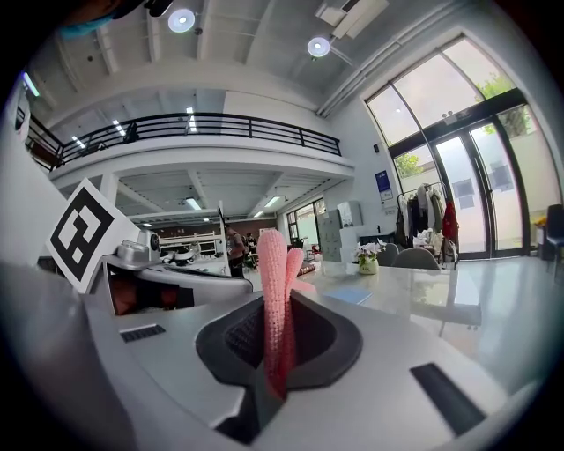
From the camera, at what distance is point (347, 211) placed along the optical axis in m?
3.24

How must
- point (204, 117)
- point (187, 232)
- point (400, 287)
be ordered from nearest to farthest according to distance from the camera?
point (400, 287) → point (204, 117) → point (187, 232)

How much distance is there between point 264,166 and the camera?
91.26 inches

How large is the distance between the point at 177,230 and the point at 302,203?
5413 mm

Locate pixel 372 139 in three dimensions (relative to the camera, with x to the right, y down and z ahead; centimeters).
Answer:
(217.4, -211.1, 261.2)

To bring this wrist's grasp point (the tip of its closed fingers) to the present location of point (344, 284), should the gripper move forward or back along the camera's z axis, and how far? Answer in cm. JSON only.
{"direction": "forward", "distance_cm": 51.9}

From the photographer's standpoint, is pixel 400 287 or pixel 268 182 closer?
pixel 400 287

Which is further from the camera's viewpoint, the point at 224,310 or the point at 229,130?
the point at 229,130

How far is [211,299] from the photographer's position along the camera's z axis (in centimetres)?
9.5

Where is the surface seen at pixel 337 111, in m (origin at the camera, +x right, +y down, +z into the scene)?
(1.678, -3.565, 3.267)

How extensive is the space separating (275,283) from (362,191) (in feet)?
12.37

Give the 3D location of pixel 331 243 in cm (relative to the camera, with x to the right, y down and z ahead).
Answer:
(139.0, 55.8, 377.3)

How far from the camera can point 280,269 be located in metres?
0.09

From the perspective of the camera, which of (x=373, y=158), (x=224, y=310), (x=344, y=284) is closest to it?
(x=224, y=310)

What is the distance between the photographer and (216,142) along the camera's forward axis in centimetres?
185.8

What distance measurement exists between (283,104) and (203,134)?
2448 mm

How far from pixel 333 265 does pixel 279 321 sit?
3.563 ft

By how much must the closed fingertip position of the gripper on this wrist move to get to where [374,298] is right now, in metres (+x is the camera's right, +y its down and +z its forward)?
(0.366, 0.239, 0.322)

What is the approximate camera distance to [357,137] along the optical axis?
9.683 feet

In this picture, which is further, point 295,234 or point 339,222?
point 295,234

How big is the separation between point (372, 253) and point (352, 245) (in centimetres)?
261.7

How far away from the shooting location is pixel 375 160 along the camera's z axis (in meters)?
2.66

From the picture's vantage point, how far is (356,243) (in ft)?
9.57

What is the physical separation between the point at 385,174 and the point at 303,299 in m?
3.58

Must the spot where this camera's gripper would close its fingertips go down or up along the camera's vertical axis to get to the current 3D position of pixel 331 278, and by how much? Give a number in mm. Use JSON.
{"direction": "down", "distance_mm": 276}

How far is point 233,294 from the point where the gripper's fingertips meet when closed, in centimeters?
4.2

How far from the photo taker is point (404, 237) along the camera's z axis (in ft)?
7.08
